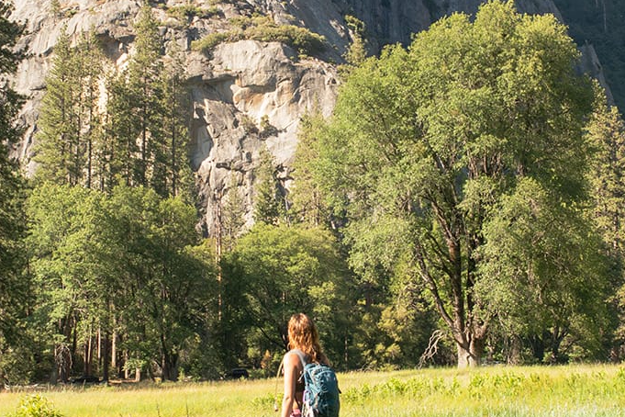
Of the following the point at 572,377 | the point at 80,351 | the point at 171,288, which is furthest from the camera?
the point at 80,351

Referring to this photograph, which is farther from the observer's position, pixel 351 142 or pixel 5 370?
pixel 5 370

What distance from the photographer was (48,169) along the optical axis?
70.5m

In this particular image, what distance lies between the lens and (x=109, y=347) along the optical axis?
56.7 metres

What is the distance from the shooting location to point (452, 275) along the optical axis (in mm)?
29030

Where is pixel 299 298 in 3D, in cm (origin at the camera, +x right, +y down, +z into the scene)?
(-92, 657, 5861)

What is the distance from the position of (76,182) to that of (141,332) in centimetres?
2904

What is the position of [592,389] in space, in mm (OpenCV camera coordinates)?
(5646, 3637, 15916)

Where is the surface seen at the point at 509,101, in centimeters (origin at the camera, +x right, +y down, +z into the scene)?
(667, -362, 2615)

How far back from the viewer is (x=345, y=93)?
92.9 ft

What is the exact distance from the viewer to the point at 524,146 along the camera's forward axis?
27.0 m

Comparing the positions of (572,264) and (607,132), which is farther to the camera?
(607,132)

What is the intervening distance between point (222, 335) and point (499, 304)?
36605 millimetres

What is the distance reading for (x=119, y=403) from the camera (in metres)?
20.0

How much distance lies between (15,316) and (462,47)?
20022 mm

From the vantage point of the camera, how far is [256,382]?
28.4m

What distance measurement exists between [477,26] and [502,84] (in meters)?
2.69

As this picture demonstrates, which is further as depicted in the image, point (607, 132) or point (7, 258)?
point (607, 132)

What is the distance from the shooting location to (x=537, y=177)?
26.8 metres

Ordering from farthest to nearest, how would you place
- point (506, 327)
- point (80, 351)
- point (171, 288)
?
1. point (80, 351)
2. point (171, 288)
3. point (506, 327)

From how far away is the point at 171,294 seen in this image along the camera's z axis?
5166cm

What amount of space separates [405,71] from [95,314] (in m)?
26.0

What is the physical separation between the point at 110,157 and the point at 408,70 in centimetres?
4998
